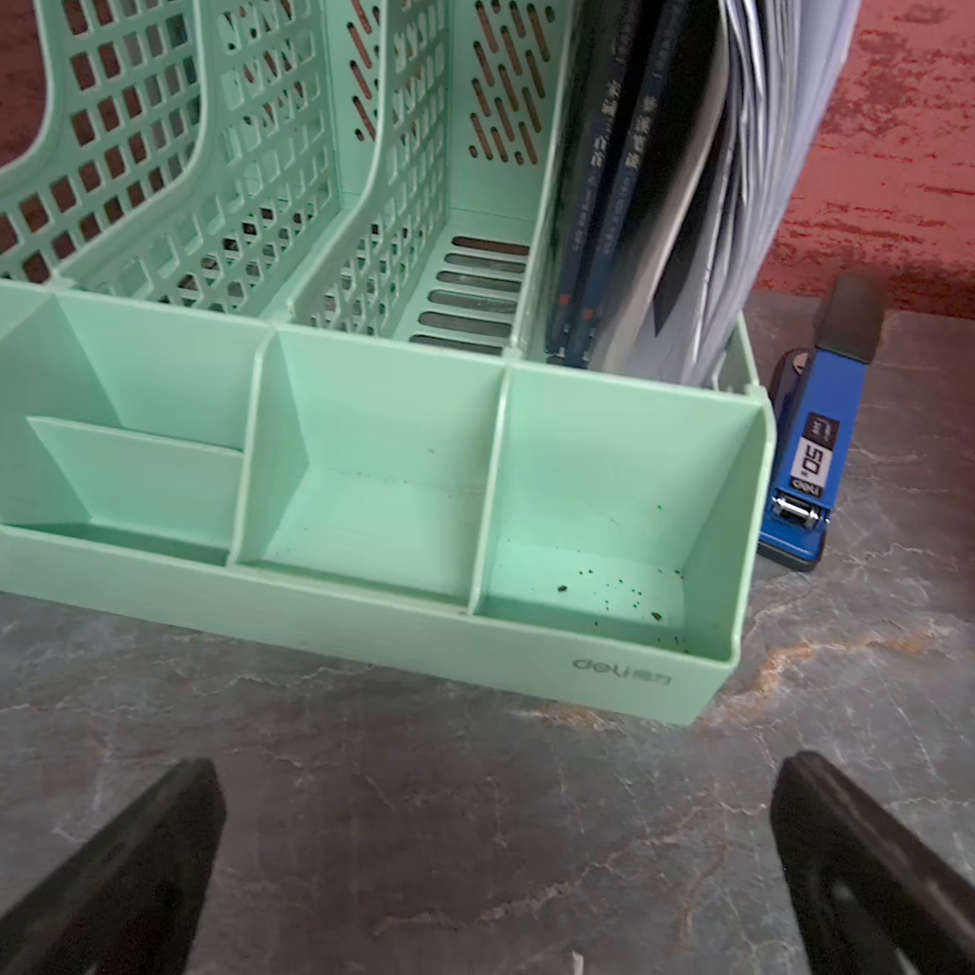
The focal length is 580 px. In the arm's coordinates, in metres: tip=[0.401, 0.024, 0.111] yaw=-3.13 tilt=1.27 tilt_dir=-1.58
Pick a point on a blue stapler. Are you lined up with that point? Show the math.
Blue stapler: at (807, 450)
Going straight down, the gripper lands at: (473, 915)
Error right in the image ≈ 0.134 m
Error up in the image ≈ 0.143 m
Image right, in the arm's axes = (cos(yaw), sin(yaw)) = (cos(-3.13), sin(-3.13)) = (-1.000, -0.012)
Image up, in the arm's axes = (-sin(yaw), cos(yaw)) = (0.012, -1.000)
Move = error right · image right + error up · image up = 0.134 · (-1.000, -0.012) + 0.143 · (0.012, -1.000) = (-0.132, -0.145) m
Target = tip + move = (0.401, 0.024) + (-0.132, -0.145) = (0.269, -0.121) m
Distance to move = √((-0.132)² + (-0.145)²) = 0.196 m
Lined up (within 0.02 m)? 0.196 ≥ 0.02, so no
